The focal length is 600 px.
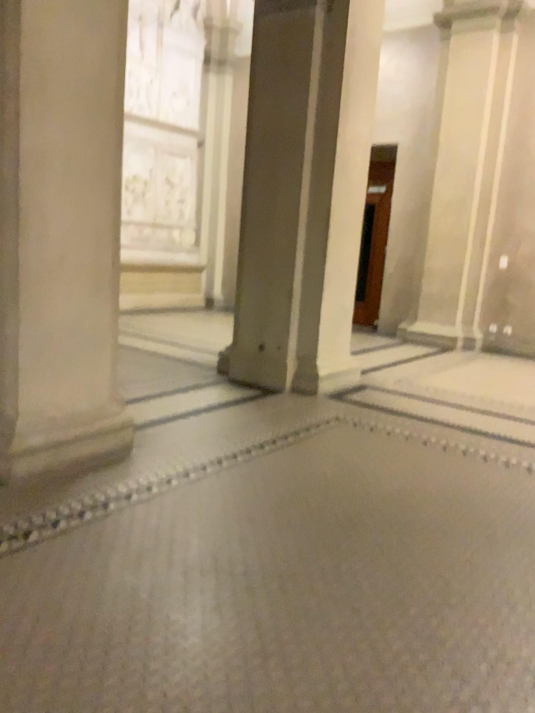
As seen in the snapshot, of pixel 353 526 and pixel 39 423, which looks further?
pixel 39 423

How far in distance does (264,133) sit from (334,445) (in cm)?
268

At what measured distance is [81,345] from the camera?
3066 millimetres

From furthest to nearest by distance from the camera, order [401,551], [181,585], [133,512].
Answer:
1. [133,512]
2. [401,551]
3. [181,585]

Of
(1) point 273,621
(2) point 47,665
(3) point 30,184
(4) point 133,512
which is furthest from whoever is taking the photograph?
(3) point 30,184

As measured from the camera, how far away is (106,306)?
10.3 feet

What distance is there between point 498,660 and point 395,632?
299mm

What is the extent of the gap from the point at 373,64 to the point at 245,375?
273 centimetres

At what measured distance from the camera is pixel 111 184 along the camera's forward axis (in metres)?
3.03

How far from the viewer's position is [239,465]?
3.09m

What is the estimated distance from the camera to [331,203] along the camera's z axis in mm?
4762

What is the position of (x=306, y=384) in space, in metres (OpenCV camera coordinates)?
(0.32, 0.29, 4.82)

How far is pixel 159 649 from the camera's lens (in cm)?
169

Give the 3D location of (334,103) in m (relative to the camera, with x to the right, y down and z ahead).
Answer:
(0.52, -1.87, 4.55)

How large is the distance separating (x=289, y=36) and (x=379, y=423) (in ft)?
9.86

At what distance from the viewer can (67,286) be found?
2.94 meters

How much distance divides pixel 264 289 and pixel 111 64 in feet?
7.74

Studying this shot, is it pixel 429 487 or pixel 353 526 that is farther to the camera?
pixel 429 487

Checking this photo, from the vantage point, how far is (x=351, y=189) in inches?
192

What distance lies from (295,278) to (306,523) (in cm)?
272

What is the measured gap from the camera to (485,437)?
3805 millimetres

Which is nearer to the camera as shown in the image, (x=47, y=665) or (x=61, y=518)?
(x=47, y=665)

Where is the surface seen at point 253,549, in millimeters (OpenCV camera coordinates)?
(-49, 759, 2270)
